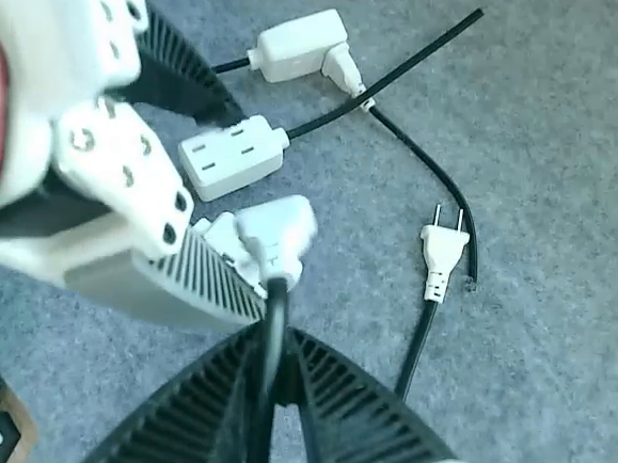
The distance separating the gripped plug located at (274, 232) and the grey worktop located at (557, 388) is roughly 18.9cm.
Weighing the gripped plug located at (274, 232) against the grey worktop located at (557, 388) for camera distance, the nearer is the gripped plug.
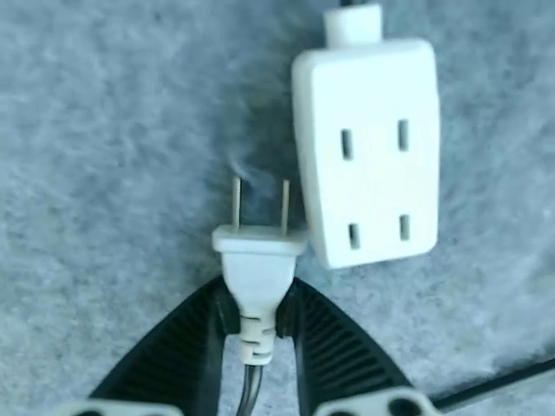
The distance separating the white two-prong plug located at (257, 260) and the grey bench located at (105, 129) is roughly 4.9cm.
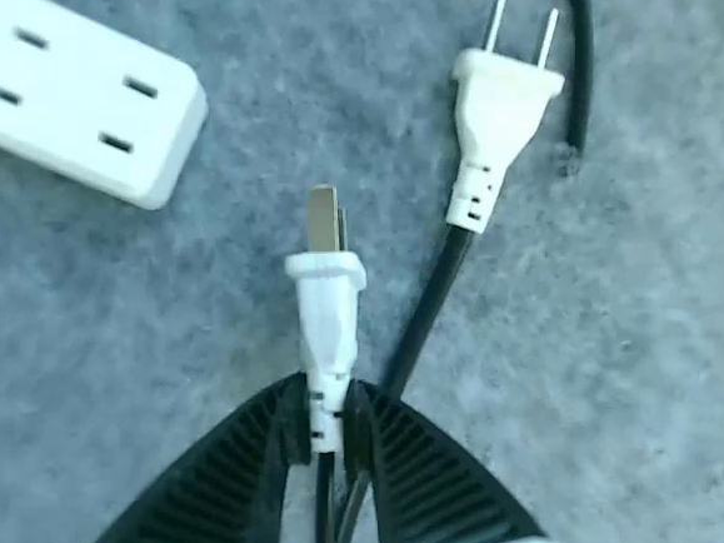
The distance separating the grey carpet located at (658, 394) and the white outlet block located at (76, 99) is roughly 15.0cm.
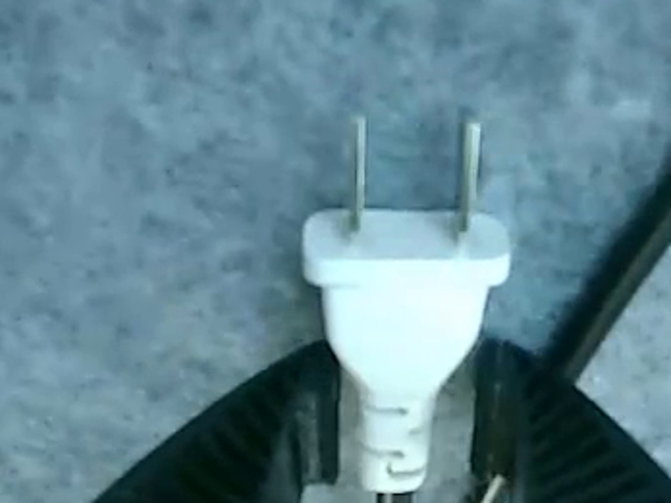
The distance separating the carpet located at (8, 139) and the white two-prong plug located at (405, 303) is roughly 5.2cm.
